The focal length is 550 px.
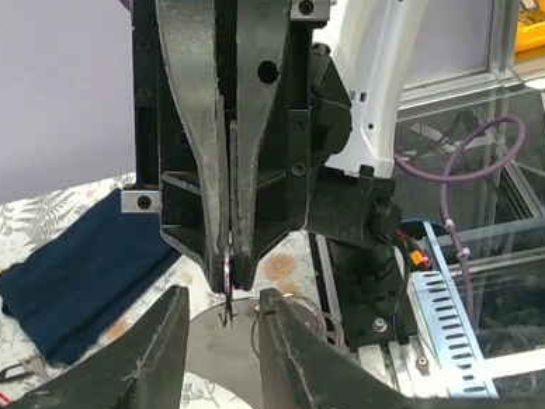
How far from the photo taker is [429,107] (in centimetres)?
79.5

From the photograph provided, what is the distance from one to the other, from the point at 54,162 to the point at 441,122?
0.590 m

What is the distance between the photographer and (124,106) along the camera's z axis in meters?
0.804

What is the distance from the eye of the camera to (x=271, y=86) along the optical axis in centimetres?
18.9

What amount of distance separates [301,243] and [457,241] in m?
0.173

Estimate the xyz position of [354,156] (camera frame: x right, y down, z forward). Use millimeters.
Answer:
(72, -42, 499)

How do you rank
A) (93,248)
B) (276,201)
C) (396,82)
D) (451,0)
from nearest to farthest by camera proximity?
(276,201)
(396,82)
(93,248)
(451,0)

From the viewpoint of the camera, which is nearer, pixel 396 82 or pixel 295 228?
pixel 295 228

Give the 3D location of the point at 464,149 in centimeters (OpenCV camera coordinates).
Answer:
(24.1, -6.9, 71.4)

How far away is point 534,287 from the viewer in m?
0.554

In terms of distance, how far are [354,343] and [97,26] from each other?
51.8 centimetres

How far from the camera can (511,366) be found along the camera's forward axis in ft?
1.649

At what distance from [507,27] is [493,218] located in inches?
11.56

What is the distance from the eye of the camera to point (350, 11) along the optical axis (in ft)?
1.248

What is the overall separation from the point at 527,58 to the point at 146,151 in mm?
732

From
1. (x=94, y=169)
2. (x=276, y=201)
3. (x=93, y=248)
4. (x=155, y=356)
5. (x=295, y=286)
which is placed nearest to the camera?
(x=155, y=356)

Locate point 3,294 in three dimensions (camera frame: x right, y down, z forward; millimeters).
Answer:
(-334, 111, 648)

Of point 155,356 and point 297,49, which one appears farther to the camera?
point 297,49

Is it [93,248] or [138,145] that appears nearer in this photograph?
[138,145]

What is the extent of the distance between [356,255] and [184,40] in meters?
0.398

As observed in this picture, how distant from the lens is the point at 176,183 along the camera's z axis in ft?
0.696

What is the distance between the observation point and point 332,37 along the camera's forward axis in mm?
370

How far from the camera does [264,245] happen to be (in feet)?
0.686
